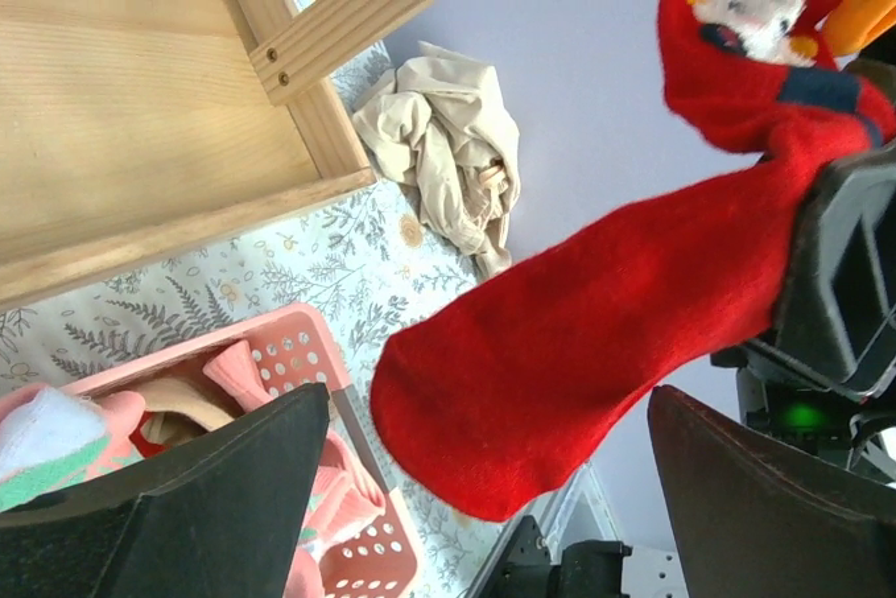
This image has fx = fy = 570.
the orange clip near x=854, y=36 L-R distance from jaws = 10.7 centimeters right
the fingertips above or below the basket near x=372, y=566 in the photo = above
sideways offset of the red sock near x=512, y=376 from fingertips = 0.6 centimeters right
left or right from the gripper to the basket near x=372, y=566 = left
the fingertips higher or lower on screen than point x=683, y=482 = higher
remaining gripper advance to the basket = 4.7 centimeters
